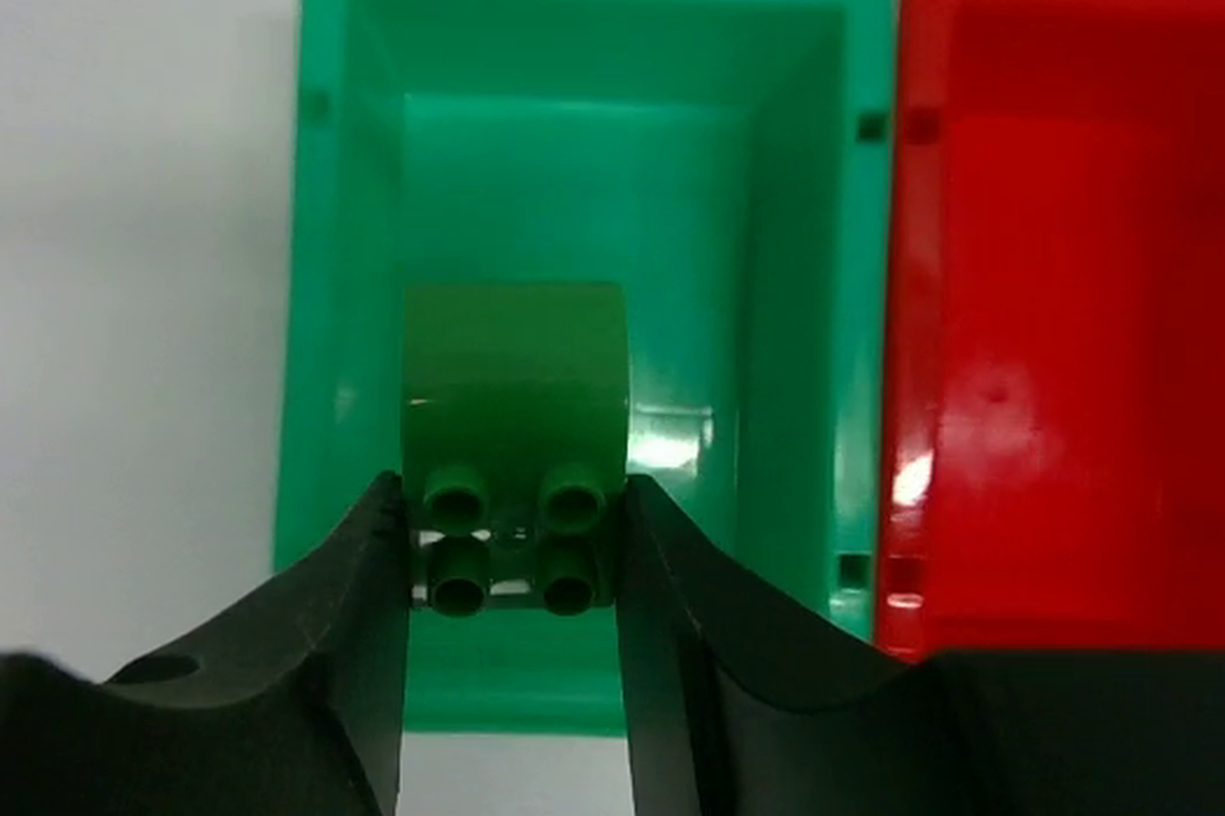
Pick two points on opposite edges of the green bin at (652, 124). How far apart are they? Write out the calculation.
True size ≈ 11.9 cm
Edges: (293, 268), (883, 298)
Apparent size = √((883 - 293)² + (298 - 268)²) = 591 px
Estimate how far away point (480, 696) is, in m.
0.217
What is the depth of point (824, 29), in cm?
19.3
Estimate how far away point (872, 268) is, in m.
0.183
